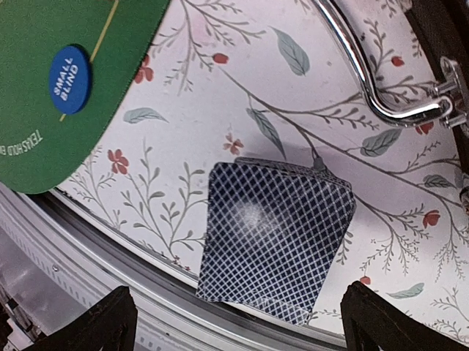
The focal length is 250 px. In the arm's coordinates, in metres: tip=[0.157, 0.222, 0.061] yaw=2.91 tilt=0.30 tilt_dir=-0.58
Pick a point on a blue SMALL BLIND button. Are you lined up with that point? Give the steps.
Blue SMALL BLIND button: at (70, 72)
Spot straight below the gripper: (254, 260)
Offset right in the picture: about -0.127 m
Offset up in the picture: about 0.103 m
Picture right, in the arm's axes = (cos(yaw), sin(yaw)) = (cos(2.91), sin(2.91)) = (-0.973, 0.230)
Picture up, in the arm's axes = (-sin(yaw), cos(yaw)) = (-0.230, -0.973)
Move = offset right * picture right + offset up * picture up = -0.127 * (-0.973, 0.230) + 0.103 * (-0.230, -0.973) = (0.100, -0.129) m
Goal = tip + move = (0.157, 0.222) + (0.100, -0.129) = (0.257, 0.093) m
Length of the move = sqrt(0.100^2 + (-0.129)^2) = 0.163 m
Lined up (within 0.02 m)? 0.163 >= 0.02, so no
